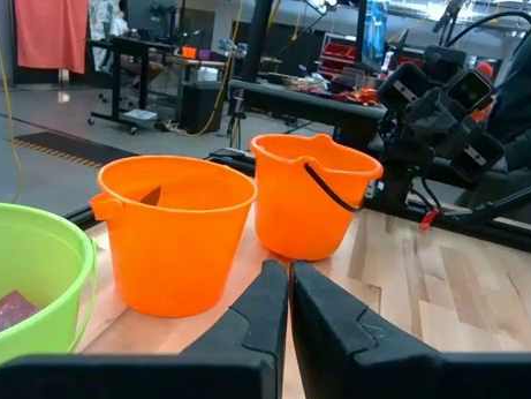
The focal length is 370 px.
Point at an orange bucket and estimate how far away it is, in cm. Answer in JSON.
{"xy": [165, 281], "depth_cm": 32.1}
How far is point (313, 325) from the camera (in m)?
0.08
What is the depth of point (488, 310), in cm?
45.0
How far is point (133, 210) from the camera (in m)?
0.28
